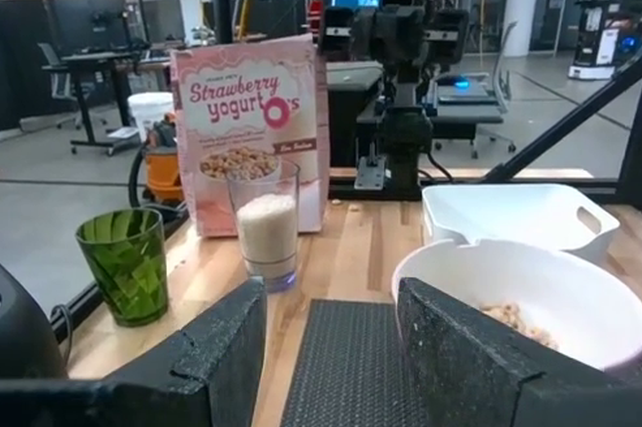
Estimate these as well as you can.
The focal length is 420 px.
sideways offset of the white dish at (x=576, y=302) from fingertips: right 234 mm
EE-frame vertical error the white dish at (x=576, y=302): down 135 mm
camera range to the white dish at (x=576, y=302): 364 mm
